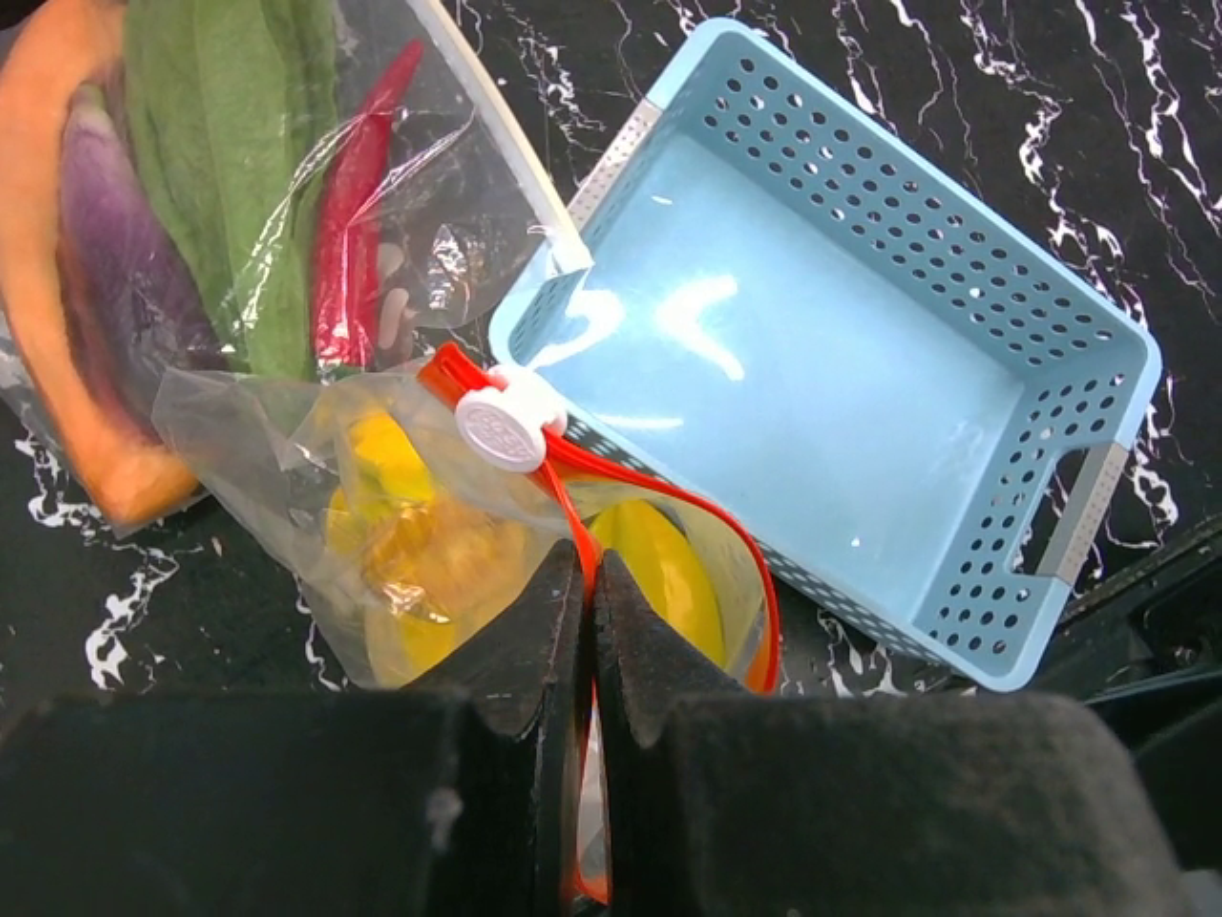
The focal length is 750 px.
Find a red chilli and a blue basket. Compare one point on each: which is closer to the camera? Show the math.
Red chilli: pixel (346, 249), depth ≈ 34.2 cm
Blue basket: pixel (884, 383), depth ≈ 43.9 cm
Depths: 34.2 < 43.9
Closer: red chilli
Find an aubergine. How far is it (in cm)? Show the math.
Location: (138, 319)
Edge pixels: (65, 279), (169, 235)
Size in pixels = √((169 - 65)² + (279 - 235)²) = 113 px
Real size ≈ 4.6 cm
Depth = focal length · real size / size in pixels = 750 · 4.6 / 113 = 30.5 cm
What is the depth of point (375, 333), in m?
0.338
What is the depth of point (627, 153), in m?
0.334
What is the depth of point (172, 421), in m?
0.306
